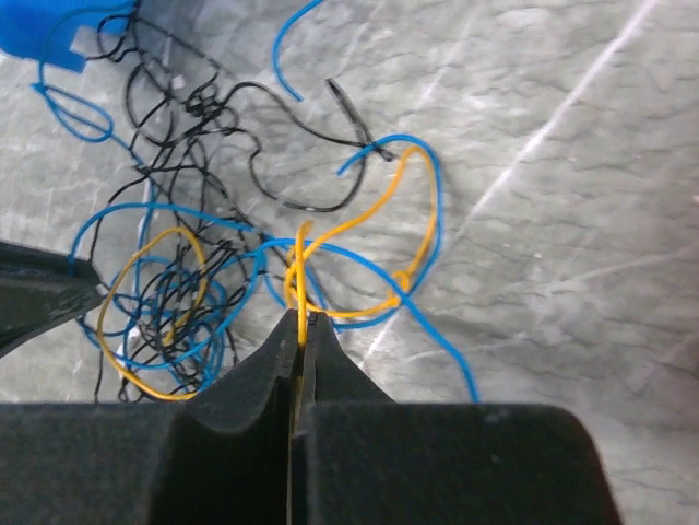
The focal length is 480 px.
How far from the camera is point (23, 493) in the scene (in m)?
0.028

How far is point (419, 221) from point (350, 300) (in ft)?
0.137

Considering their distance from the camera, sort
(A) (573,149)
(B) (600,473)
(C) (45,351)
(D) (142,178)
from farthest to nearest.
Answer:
1. (C) (45,351)
2. (D) (142,178)
3. (A) (573,149)
4. (B) (600,473)

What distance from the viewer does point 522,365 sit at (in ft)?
0.554

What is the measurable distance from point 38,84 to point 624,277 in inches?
11.07

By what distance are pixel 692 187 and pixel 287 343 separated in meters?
0.129

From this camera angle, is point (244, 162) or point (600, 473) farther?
point (244, 162)

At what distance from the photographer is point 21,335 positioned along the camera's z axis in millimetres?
158

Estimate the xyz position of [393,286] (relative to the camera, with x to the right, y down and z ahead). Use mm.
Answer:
(16, 9, 181)

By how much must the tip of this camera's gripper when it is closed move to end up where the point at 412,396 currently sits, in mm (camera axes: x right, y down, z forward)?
(38, 34, 36)

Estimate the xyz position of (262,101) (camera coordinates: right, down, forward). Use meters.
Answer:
(-0.036, -0.067, 0.194)

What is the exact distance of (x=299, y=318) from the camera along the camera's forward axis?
0.431ft

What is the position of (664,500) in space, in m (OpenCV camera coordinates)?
(0.102, 0.077, 0.158)

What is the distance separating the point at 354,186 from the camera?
18.4 cm

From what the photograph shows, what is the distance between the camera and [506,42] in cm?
15.9

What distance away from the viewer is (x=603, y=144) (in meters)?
0.153

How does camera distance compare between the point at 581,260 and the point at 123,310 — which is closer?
the point at 581,260

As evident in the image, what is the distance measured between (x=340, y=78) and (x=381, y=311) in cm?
9.1

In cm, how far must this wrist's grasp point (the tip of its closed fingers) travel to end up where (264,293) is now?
5.9

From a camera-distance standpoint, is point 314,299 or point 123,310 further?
point 123,310

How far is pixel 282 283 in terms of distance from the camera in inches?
7.85

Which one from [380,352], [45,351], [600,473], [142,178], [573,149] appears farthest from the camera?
[45,351]

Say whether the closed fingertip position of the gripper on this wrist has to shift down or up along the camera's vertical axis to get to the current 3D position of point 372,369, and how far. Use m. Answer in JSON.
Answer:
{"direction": "down", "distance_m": 0.024}

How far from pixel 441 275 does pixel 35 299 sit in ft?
0.463

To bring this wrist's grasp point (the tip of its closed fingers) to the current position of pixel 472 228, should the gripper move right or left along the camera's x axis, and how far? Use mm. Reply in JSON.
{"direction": "right", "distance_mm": 57}

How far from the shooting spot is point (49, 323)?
0.534ft
